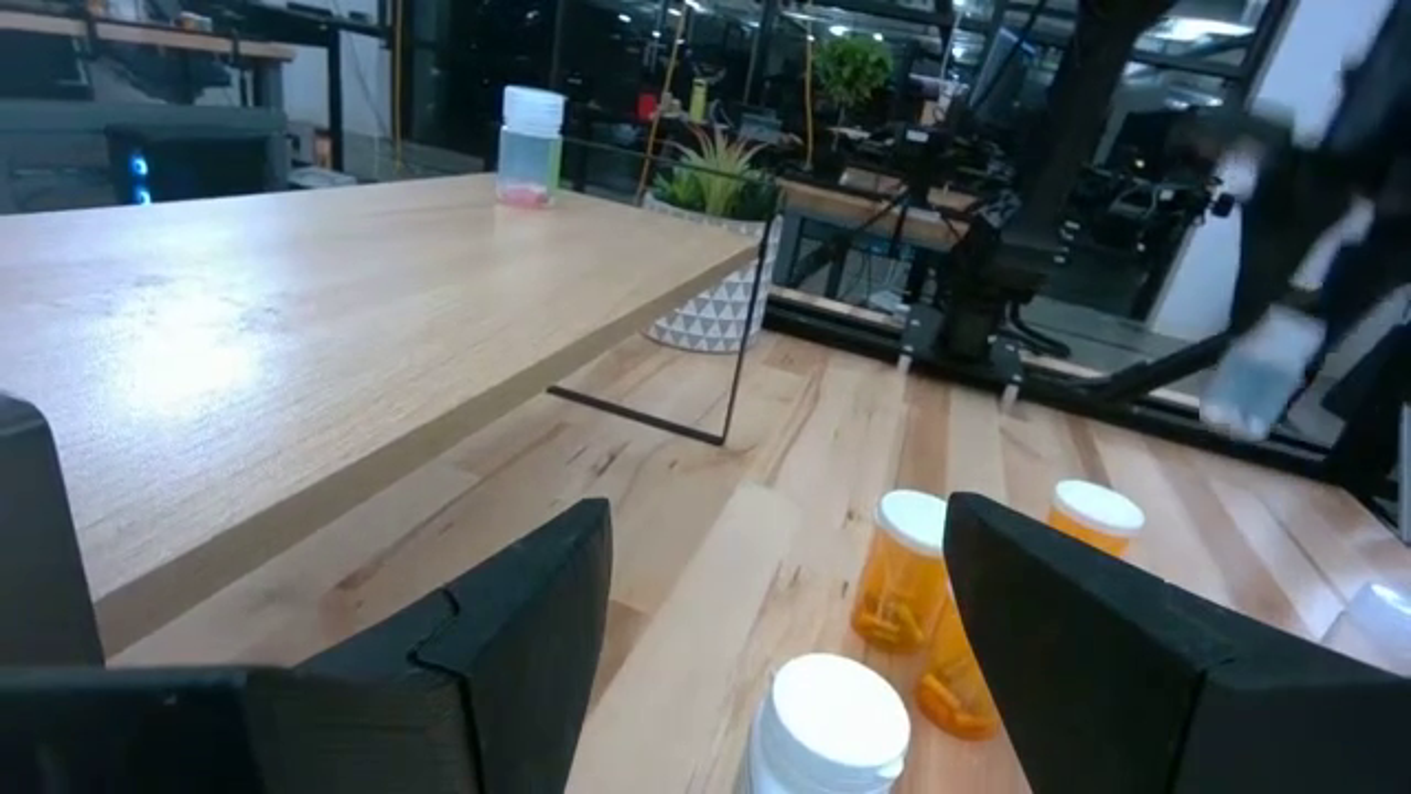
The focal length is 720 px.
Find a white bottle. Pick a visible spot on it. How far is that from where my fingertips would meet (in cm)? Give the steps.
Where the fingertips would meet: pixel (779, 531), depth ~ 11.0 cm
White bottle: pixel (830, 731), depth ~ 18.5 cm
Ahead = object depth - fingertip depth = 18.5 - 11.0 = 7.5 cm
Right of the fingertips ~ 2.0 cm
Down from the fingertips ~ 6.5 cm
Straight-line distance = sqrt(ahead**2 + right**2 + down**2) = sqrt(7.5**2 + 2.0**2 + 6.5**2) = 10.1 cm
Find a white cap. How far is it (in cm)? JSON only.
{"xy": [1090, 503], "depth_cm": 37.7}
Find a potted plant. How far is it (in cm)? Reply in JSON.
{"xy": [713, 190], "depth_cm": 63.8}
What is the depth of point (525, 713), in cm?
7.1
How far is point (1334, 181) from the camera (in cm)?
34.2
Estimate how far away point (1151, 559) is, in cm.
47.1
